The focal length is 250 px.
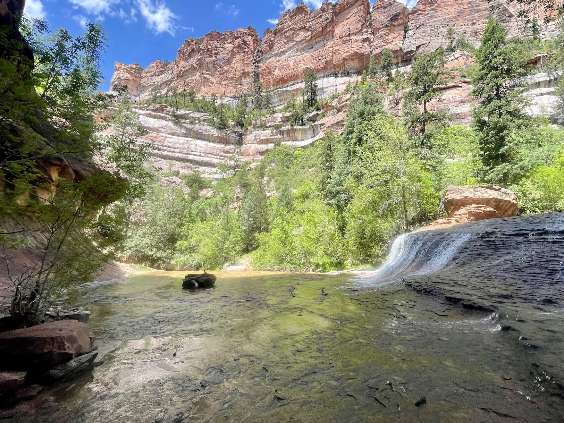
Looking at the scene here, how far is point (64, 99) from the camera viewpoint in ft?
20.1

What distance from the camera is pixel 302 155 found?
176ft

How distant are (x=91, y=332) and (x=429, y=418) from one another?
7.17 metres

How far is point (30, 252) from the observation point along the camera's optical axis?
12216 mm

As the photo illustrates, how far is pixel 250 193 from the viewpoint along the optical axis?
111 ft

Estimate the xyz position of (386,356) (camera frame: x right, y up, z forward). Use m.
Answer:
(1.75, -2.38, 4.20)

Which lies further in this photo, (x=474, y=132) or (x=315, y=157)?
(x=315, y=157)

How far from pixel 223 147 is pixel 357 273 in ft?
207

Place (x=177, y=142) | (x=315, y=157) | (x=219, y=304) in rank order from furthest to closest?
(x=177, y=142) → (x=315, y=157) → (x=219, y=304)

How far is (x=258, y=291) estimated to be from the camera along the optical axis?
38.8ft

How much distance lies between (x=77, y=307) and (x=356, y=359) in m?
8.56

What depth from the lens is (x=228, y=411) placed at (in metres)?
3.27

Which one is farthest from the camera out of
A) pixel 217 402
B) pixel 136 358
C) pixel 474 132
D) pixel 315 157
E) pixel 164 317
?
pixel 315 157

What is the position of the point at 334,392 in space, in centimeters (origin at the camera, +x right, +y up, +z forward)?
(73, -240, 345)

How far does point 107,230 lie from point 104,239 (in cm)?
31

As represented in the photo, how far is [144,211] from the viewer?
3709cm

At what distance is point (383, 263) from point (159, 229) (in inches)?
1071

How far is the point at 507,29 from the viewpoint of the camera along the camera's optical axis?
21.8m

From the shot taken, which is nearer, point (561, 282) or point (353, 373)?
point (353, 373)

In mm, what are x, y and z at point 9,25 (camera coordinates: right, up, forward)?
(-10907, 7560, 10532)

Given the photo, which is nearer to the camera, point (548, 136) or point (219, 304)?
point (219, 304)

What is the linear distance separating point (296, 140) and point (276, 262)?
48.0 m

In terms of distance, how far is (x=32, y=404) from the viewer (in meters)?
3.48
